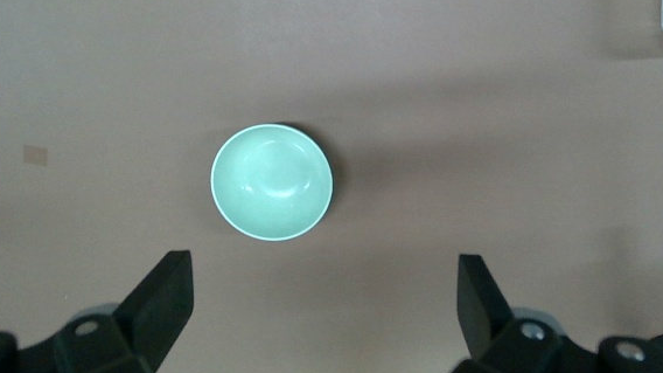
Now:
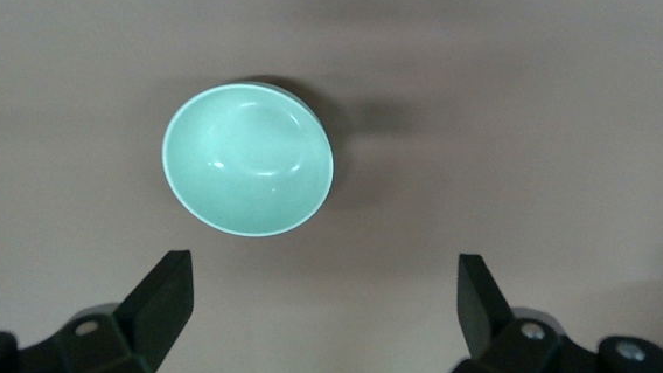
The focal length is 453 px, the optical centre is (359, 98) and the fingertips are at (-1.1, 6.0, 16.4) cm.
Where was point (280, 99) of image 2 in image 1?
[293, 137]
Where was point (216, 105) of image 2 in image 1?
[247, 143]
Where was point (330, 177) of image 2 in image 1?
[330, 191]
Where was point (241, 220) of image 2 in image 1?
[266, 228]
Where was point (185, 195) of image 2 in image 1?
[226, 211]
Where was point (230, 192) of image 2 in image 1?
[258, 207]
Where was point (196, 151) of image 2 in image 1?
[234, 177]
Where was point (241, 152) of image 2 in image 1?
[265, 178]
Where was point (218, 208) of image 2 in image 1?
[250, 219]
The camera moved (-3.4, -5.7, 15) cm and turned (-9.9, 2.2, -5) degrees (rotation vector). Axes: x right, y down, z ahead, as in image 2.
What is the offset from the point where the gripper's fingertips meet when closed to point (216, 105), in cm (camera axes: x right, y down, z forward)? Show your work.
In image 1: (247, 143)
Lens distortion: small
With the camera's turn undone = (247, 143) rotated by (9.9, -2.2, 5) degrees = (228, 54)
Disparity in y = 54 - 105 = -51 px
Pixels from centre = 54 - 98 = -44 px
Depth = (focal length · move down - pixels from centre · move ahead) / disparity = (453 · (-5.7) - (-44) · 15) / (-51) = (-2582.1 - (-660)) / (-51) = -1922.1 / (-51) = 37.7 cm
Right of the camera = (x - centre x) · depth / focal length = (216 - 359) · 37.7 / 453 = -11.9 cm
Down from the camera = (y - centre y) · depth / focal length = (105 - 98) · 37.7 / 453 = 0.6 cm
From the fingertips = (right, down, depth) - fingertips = (-11.9, 0.6, 37.7) - (-1.1, 6.0, 16.4) = (-10.8, -5.4, 21.3) cm
Between the fingers? no
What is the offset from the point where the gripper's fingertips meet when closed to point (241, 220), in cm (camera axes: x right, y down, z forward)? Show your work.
In image 1: (266, 228)
Lens distortion: small
With the camera's turn undone = (266, 228) rotated by (9.9, -2.2, 5) degrees = (244, 138)
Disparity in y = 138 - 220 = -82 px
Pixels from centre = 138 - 98 = 40 px
Depth = (focal length · move down - pixels from centre · move ahead) / disparity = (453 · (-5.7) - 40 · 15) / (-82) = (-2582.1 - 600) / (-82) = -3182.1 / (-82) = 38.8 cm
Right of the camera = (x - centre x) · depth / focal length = (241 - 359) · 38.8 / 453 = -10.1 cm
Down from the camera = (y - centre y) · depth / focal length = (220 - 98) · 38.8 / 453 = 10.4 cm
From the fingertips = (right, down, depth) - fingertips = (-10.1, 10.4, 38.8) - (-1.1, 6.0, 16.4) = (-9.0, 4.4, 22.4) cm
Between the fingers? no
